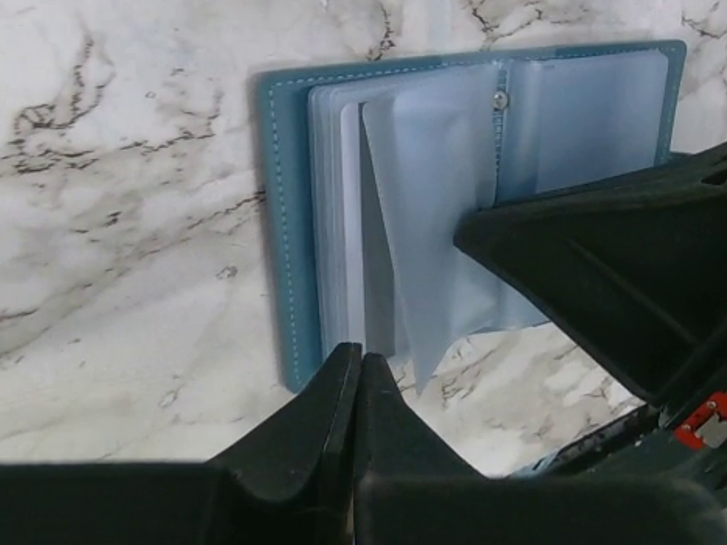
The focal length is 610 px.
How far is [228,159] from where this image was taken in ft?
0.55

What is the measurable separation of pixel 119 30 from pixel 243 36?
0.03m

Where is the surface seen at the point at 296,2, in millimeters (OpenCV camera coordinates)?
(-17, -70, 160)

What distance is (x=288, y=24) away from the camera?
6.38 inches

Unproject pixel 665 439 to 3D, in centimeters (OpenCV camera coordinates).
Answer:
(18.3, 10.1, 35.8)

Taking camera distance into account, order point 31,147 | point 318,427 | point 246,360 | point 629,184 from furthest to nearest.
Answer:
point 246,360, point 629,184, point 31,147, point 318,427

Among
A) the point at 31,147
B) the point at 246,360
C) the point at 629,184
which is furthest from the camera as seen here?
the point at 246,360

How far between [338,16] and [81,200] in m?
0.08

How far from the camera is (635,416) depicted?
333mm

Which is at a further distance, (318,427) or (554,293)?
(554,293)

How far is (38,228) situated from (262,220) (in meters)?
0.06

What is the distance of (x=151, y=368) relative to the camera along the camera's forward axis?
0.597ft

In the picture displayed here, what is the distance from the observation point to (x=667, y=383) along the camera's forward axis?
6.50 inches

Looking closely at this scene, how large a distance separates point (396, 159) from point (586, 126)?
77 mm

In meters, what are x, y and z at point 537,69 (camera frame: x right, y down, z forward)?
(0.057, -0.066, 0.198)

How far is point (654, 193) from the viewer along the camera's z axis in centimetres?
15.8

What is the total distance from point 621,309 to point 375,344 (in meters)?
0.08

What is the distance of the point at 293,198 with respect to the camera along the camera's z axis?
0.17 m

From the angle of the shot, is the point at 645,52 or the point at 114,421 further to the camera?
the point at 645,52

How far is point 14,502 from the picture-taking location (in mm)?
33

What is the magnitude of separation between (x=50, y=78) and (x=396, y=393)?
0.11 meters

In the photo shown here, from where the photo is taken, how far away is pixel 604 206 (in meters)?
0.17
